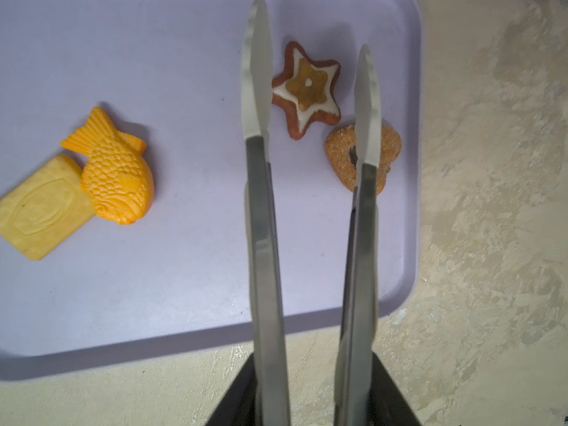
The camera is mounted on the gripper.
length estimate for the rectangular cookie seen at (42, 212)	2 inches.
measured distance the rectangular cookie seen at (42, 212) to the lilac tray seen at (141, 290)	3 inches.
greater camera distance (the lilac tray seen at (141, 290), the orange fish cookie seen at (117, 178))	The lilac tray.
